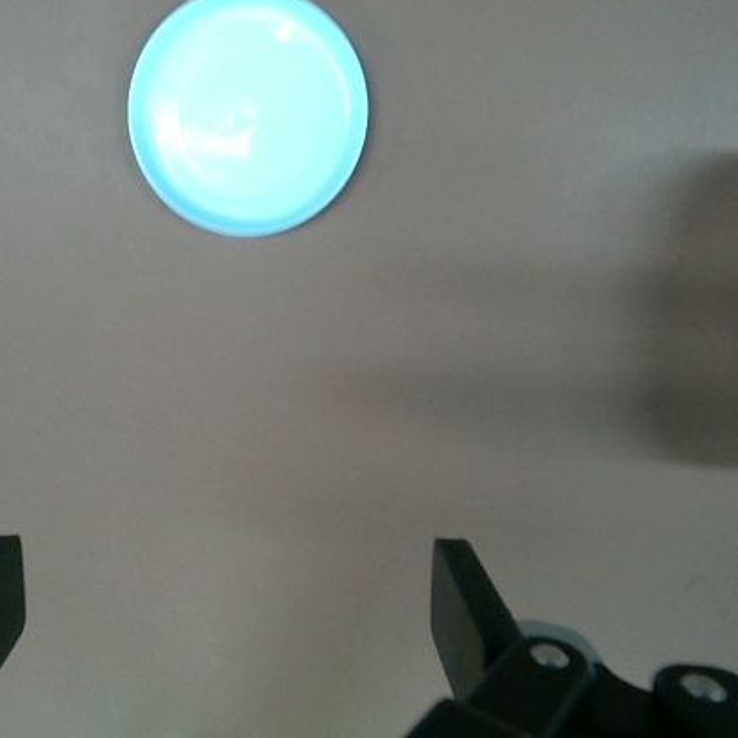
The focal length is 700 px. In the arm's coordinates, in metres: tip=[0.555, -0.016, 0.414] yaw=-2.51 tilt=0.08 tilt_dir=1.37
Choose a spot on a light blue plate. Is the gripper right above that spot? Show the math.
Light blue plate: at (248, 88)
Spot straight below the gripper: (289, 318)
Gap right in the picture ≈ -0.029 m
Gap up in the picture ≈ 0.184 m
Picture right, in the arm's axes = (cos(yaw), sin(yaw)) = (cos(-2.51), sin(-2.51)) = (-0.807, -0.590)
Picture up, in the arm's axes = (-sin(yaw), cos(yaw)) = (0.590, -0.807)
Move = gap right × picture right + gap up × picture up = -0.029 × (-0.807, -0.590) + 0.184 × (0.590, -0.807) = (0.132, -0.131) m
New position = tip + move = (0.555, -0.016) + (0.132, -0.131) = (0.687, -0.147) m
Length of the move = √(0.132² + (-0.131)²) = 0.186 m
Lined up (within 0.02 m)? 0.186 ≥ 0.02, so no
